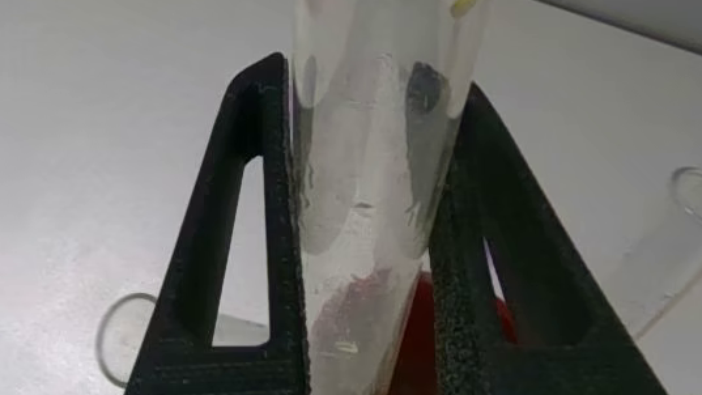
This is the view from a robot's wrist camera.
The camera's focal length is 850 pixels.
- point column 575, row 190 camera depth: 14.3 inches
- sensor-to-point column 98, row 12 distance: 15.2 inches
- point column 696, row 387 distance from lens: 13.2 inches
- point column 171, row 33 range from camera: 15.2 inches
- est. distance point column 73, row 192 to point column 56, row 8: 3.9 inches
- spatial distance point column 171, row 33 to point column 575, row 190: 7.6 inches
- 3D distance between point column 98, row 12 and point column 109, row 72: 1.4 inches
